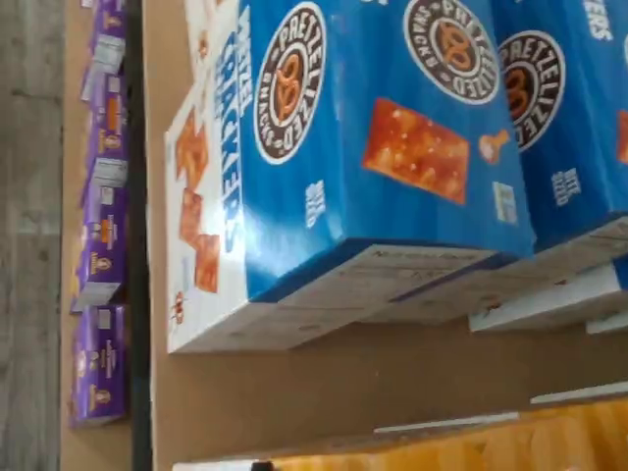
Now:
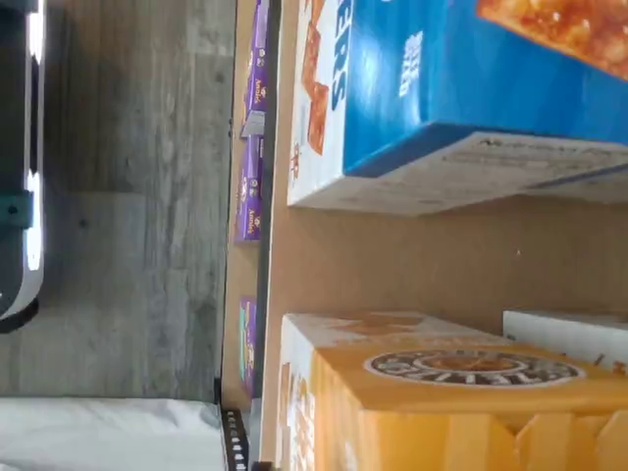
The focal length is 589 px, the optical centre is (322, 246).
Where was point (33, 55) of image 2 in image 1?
out of view
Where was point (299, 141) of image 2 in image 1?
[182, 289]
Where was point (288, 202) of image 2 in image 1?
[170, 350]
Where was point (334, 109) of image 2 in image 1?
[229, 251]
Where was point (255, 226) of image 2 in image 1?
[98, 401]
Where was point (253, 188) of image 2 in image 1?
[93, 361]
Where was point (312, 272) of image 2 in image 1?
[197, 417]
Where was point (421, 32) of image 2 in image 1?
[321, 181]
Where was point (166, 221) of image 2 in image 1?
out of view
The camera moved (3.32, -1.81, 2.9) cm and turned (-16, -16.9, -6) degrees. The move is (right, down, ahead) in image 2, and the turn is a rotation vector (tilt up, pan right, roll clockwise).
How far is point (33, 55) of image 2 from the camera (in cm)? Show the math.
Same point in image 1: out of view, so can't triangulate
Depth ≈ 69.1 cm
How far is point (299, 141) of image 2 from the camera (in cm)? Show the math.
Same point in image 1: (182, 289)
Lens distortion: small
Without the rotation = (182, 289) rotated by (16, 16.9, 6) degrees = (363, 117)
Disparity in x = 363 − 299 = 64 px
Pixels from centre = 363 − 322 = 41 px
Depth = (focal length × move right − pixels from centre × move ahead) / disparity = (589 × 3.32 − 41 × 2.9) / 64 = (1955.48 − 118.9) / 64 = 1836.58 / 64 = 28.7 cm
